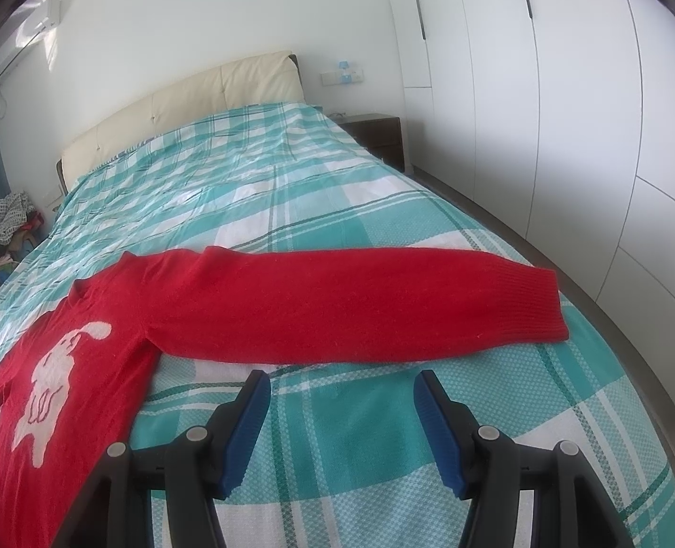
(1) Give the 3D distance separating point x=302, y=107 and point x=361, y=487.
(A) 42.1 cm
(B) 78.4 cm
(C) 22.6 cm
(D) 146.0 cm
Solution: D
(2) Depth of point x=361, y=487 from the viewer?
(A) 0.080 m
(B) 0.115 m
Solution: B
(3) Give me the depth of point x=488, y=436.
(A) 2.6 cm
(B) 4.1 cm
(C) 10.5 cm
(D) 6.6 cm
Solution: D
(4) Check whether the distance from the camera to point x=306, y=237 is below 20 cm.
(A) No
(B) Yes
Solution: A
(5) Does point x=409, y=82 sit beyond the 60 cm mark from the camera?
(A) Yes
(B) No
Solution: A
